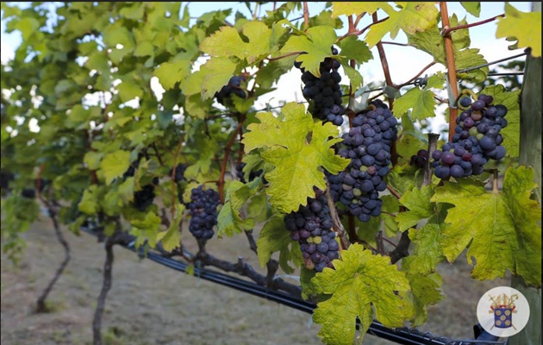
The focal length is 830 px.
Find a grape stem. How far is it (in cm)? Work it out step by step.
Position in the image: (336, 219)
Opposite edges: (325, 181), (346, 248)
Apparent size = √((346 - 325)² + (248 - 181)²) = 70 px
True size ≈ 8.6 cm
Depth = focal length · true size / apparent size = 830 · 8.6 / 70 = 102.0 cm
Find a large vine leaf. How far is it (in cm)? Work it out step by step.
Position in the image: (294, 154)
Opposite edges: (283, 107), (305, 203)
Apparent size = √((305 - 283)² + (203 - 107)²) = 98 px
True size ≈ 11.3 cm
Depth = focal length · true size / apparent size = 830 · 11.3 / 98 = 95.7 cm
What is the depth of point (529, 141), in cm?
83.0
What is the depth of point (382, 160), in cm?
97.6
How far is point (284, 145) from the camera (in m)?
0.946
